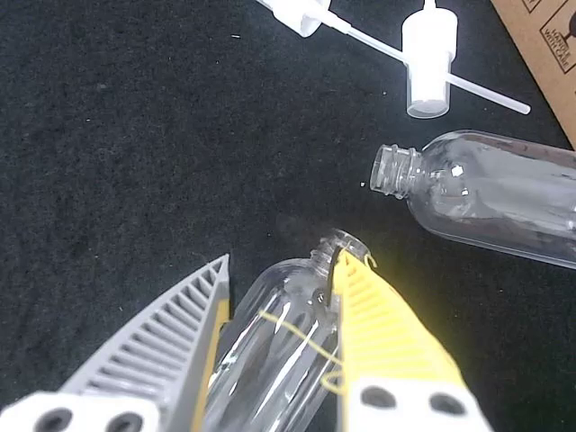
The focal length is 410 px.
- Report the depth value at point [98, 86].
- Roughly 19.5 cm
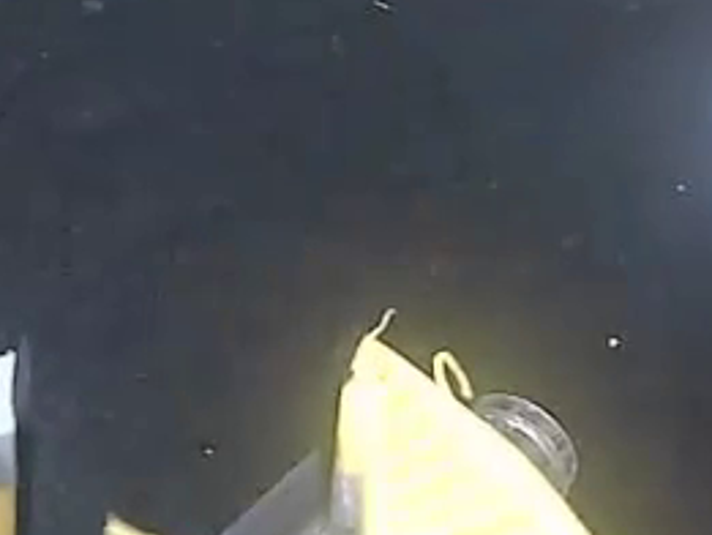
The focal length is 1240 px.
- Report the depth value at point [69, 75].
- Roughly 25.3 cm
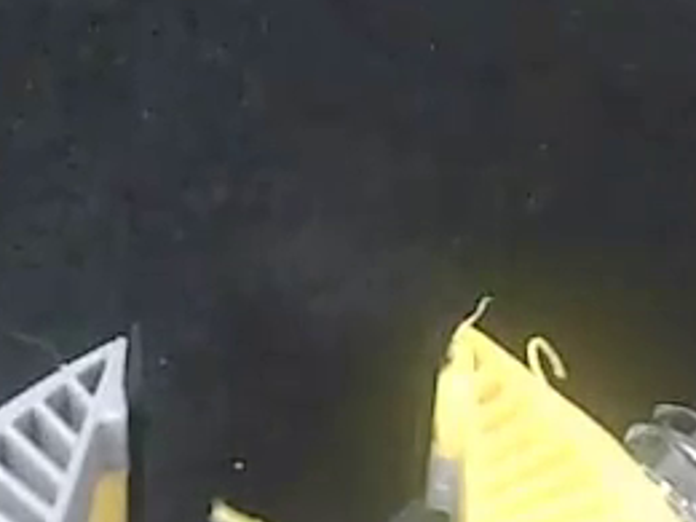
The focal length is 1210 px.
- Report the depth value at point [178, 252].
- Roughly 17.6 cm
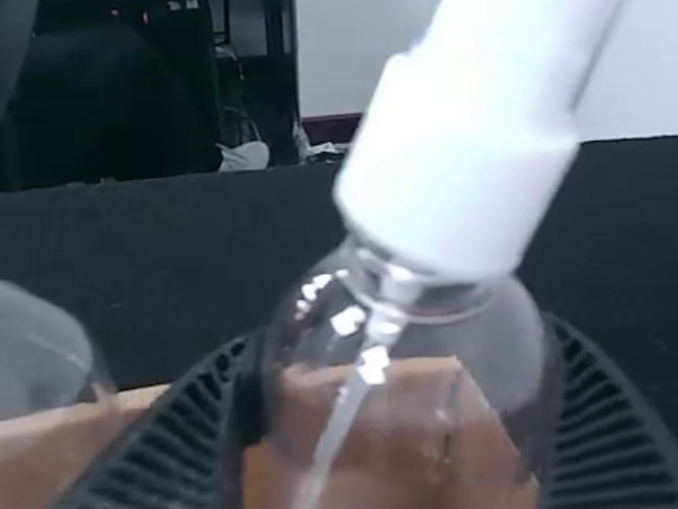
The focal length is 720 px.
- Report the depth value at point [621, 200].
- Roughly 28.2 cm
